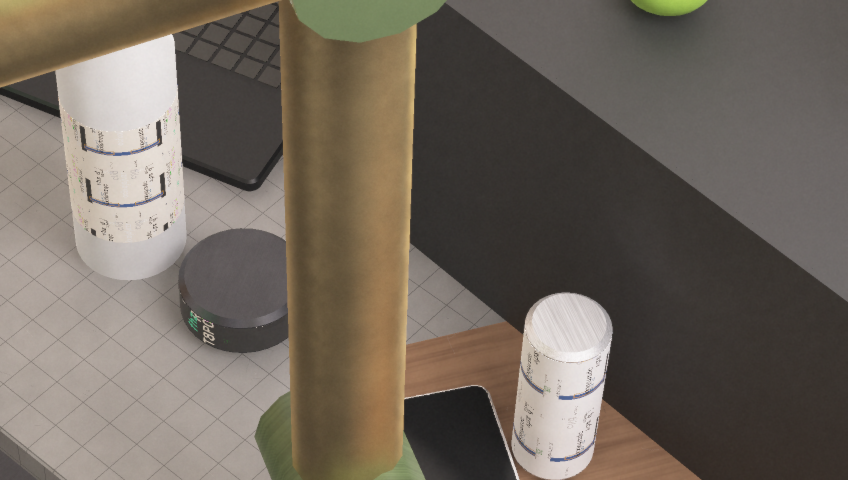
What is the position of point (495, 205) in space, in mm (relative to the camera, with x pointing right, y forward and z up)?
(46, 1540, 22)

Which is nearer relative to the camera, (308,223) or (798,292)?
(308,223)

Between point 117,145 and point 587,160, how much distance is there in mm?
305

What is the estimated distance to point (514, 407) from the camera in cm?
156.7

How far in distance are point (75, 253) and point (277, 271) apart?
5.89 inches

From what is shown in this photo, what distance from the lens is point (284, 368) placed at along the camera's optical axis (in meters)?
1.58

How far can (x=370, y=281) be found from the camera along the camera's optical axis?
3.883ft

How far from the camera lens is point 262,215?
5.462 ft

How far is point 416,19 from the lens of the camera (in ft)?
3.38

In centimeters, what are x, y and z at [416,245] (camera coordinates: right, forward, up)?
(-0.5, 164.8, -0.4)

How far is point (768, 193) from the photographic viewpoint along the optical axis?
4.480 feet

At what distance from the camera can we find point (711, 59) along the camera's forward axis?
1432 mm

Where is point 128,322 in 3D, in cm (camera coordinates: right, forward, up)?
(-19.8, 160.1, -5.5)

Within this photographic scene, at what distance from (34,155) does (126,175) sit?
17.4cm

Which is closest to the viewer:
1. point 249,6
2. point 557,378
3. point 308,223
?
point 249,6

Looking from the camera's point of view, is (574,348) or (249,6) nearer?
(249,6)

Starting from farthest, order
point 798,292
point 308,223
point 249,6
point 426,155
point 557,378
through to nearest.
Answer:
point 426,155 > point 557,378 > point 798,292 > point 308,223 > point 249,6

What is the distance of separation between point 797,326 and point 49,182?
0.57 metres

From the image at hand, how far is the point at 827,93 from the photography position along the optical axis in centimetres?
141.7

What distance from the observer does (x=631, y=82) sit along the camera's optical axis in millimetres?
1417

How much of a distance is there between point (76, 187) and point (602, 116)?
0.38 m

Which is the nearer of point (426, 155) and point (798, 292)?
point (798, 292)

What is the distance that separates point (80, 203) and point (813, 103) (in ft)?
1.61
